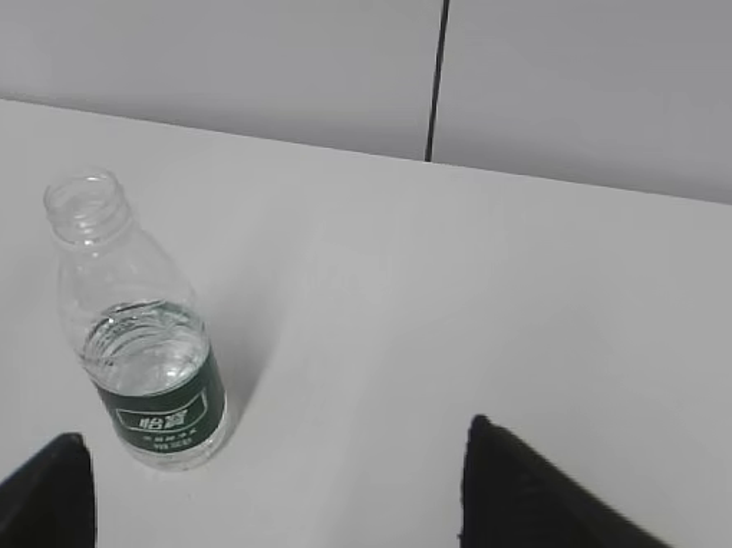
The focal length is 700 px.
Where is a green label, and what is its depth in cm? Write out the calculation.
Position in the image: (171, 422)
Endpoints: (115, 425), (224, 393)
Apparent size = √((224 - 115)² + (425 - 393)²) = 114 px
Physical size ≈ 5.5 cm
Distance from the camera = focal length · physical size / apparent size = 700 · 5.5 / 114 = 33.8 cm
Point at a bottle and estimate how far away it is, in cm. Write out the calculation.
Position in the image: (132, 323)
Endpoints: (75, 349), (191, 291)
Apparent size = √((191 - 75)² + (349 - 291)²) = 130 px
Physical size ≈ 5.6 cm
Distance from the camera = focal length · physical size / apparent size = 700 · 5.6 / 130 = 30.2 cm
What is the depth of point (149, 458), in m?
0.361
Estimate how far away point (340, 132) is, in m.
0.560
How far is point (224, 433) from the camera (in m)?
0.391
